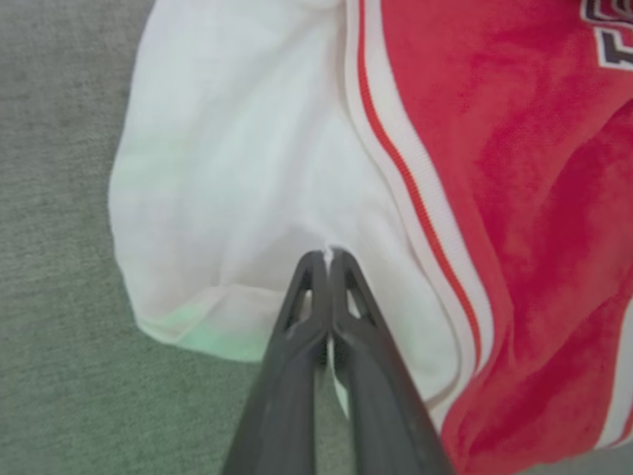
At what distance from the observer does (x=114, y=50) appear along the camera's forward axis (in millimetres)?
107

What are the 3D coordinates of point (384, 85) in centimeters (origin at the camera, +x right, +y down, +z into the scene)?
(1.9, -4.2, 11.3)

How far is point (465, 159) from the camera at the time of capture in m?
0.125

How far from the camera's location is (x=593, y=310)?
0.139 metres

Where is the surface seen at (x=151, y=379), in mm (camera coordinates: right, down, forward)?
(-44, 37, 115)

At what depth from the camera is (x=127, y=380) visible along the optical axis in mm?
114

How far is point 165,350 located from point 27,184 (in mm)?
55

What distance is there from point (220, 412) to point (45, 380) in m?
0.045

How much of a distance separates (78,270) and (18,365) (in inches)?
1.05

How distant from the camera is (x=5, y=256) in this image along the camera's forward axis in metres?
0.103

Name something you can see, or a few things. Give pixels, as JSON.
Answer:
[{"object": "white sleeve", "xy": [229, 161]}]

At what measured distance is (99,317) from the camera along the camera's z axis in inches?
4.33

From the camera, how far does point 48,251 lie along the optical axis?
0.345 ft

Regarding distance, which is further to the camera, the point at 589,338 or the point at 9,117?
the point at 589,338

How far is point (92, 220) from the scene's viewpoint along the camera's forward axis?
10.8cm

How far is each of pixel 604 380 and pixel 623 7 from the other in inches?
5.24
